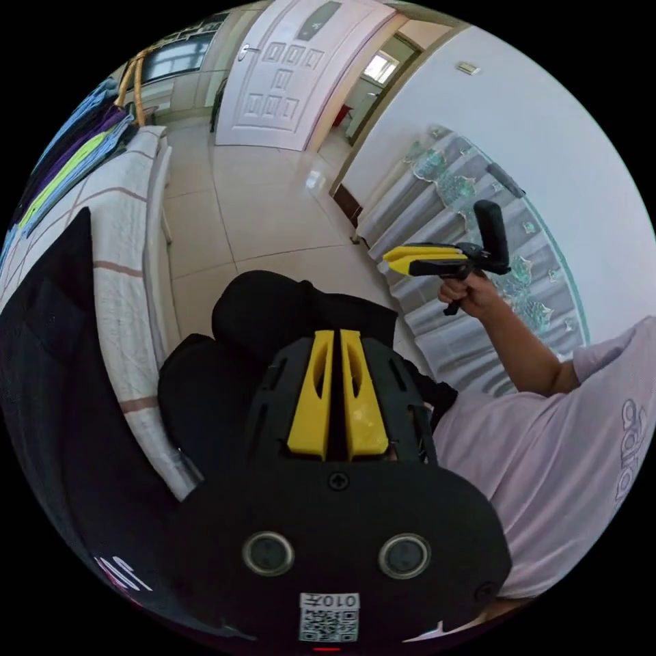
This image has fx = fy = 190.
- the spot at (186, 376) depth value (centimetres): 22
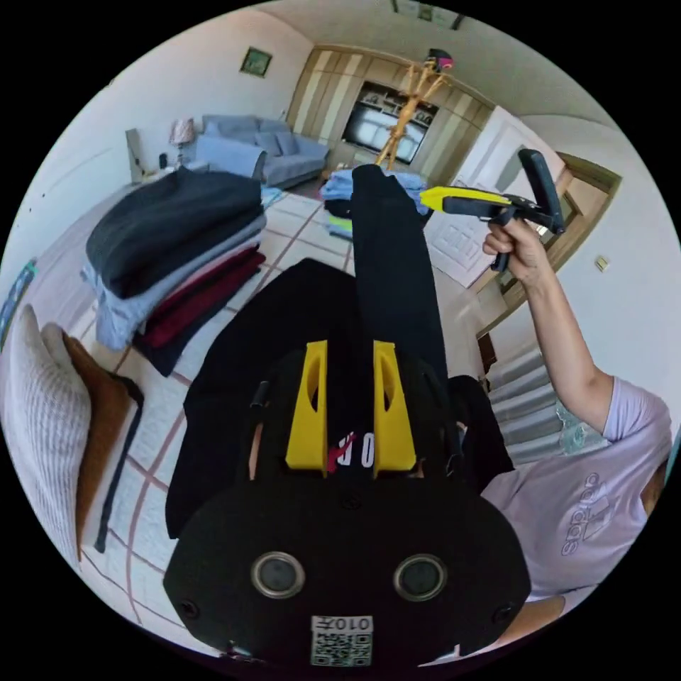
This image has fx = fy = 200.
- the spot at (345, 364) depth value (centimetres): 47
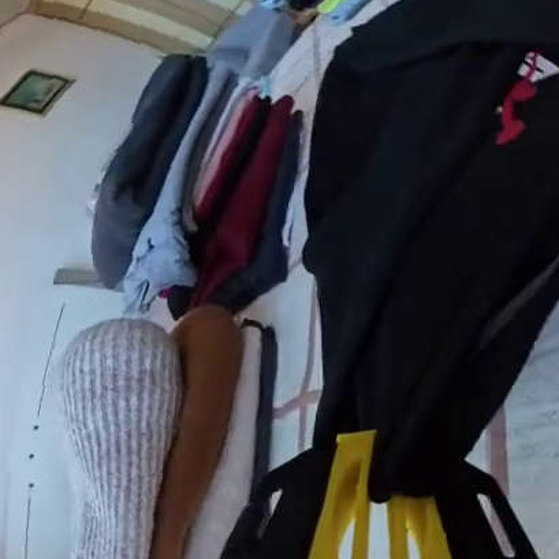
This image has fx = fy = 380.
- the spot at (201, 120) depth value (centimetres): 62
